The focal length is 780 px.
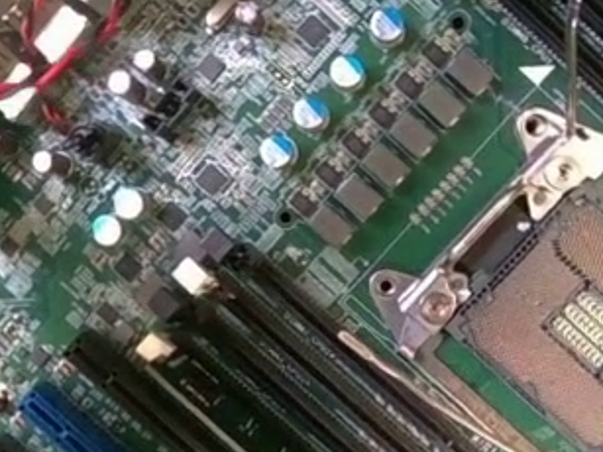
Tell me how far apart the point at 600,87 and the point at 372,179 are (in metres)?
0.061

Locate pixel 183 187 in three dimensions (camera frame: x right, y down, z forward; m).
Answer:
(-0.032, -0.010, 0.212)

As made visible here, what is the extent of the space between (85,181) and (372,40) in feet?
0.280

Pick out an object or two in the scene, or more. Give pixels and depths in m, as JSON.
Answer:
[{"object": "open processor socket", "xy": [596, 325], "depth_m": 0.201}]

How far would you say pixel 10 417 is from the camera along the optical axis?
217 mm

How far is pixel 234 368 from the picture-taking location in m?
0.207

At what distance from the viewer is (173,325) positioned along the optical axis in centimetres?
20.6

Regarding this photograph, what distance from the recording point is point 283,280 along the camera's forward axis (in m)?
0.203

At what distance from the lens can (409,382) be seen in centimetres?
18.6

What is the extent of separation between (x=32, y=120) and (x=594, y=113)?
146 mm

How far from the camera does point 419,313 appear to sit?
0.657ft

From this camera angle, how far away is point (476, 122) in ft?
0.668

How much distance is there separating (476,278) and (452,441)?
44mm

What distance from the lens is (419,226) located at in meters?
0.205

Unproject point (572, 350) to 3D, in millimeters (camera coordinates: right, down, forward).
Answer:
(71, 33, 200)
